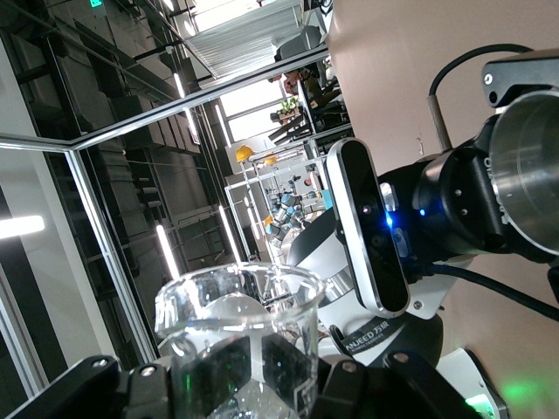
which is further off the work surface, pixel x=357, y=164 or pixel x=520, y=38 pixel x=357, y=164
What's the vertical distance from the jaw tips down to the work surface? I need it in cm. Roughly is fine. 29
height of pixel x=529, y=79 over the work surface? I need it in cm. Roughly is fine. 14
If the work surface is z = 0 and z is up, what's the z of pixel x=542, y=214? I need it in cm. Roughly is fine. 15
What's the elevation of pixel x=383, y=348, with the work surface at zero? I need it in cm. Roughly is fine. 23
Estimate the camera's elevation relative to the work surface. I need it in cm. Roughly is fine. 25
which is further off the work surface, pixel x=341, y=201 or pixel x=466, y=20 pixel x=341, y=201
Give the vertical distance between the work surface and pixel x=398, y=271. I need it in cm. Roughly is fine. 21
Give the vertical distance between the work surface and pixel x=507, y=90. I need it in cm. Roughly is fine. 14
